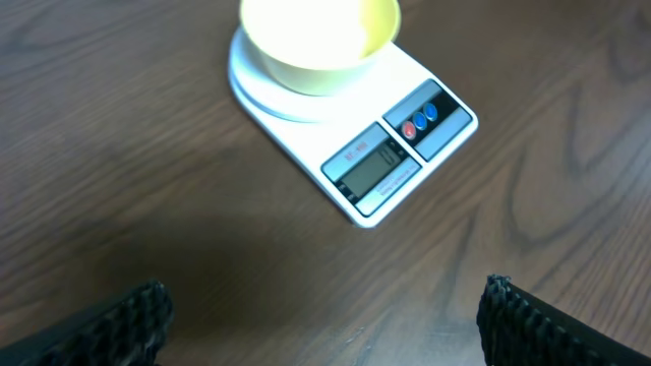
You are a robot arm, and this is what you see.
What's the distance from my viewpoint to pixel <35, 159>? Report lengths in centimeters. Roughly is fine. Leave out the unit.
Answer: 28
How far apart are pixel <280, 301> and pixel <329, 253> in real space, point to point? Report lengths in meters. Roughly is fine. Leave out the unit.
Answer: 0.05
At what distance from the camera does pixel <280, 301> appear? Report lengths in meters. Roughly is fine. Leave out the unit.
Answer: 0.24
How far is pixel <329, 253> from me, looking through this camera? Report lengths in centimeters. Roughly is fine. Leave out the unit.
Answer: 25
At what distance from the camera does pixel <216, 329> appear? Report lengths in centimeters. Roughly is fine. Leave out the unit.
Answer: 23
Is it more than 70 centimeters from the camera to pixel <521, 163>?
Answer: no
